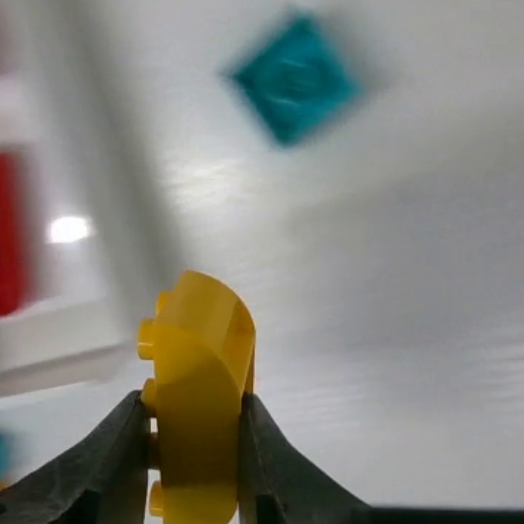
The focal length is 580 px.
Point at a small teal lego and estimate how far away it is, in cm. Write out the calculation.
Position in the image: (296, 81)
Opposite edges: (254, 108), (335, 49)
Size in pixels = √((335 − 254)² + (108 − 49)²) = 100 px
Real size ≈ 2.9 cm
Distance from the camera = focal length × real size ÷ size in pixels = 580 × 2.9 ÷ 100 = 16.8 cm
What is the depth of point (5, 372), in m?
0.26
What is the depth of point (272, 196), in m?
0.21
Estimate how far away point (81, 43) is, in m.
0.20
